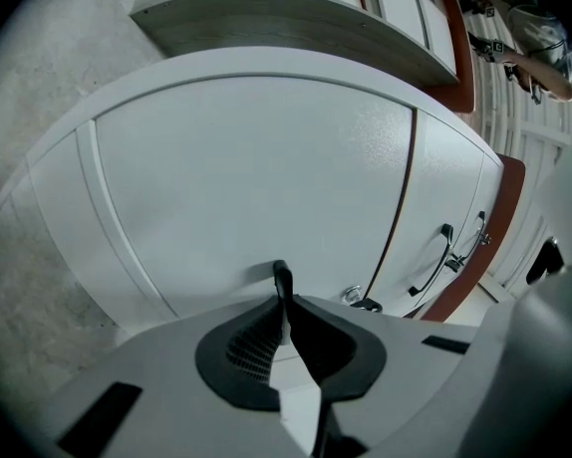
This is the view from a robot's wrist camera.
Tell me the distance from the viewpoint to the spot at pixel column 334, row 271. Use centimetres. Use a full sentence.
Seen from the camera, the spot at pixel column 334, row 271 lies at a depth of 10.6 cm.
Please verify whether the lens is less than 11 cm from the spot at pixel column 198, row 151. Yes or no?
yes
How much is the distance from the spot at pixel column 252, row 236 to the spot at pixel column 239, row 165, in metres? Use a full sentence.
The segment joining the spot at pixel column 252, row 236 and the spot at pixel column 239, row 165 has a length of 0.036 m.
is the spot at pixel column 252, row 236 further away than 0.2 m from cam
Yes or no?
no
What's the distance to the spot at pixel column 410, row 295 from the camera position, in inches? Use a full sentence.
Looking through the camera, the spot at pixel column 410, row 295 is about 7.1 in away.
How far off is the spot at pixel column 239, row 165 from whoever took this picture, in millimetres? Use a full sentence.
The spot at pixel column 239, row 165 is at a depth of 61 mm.
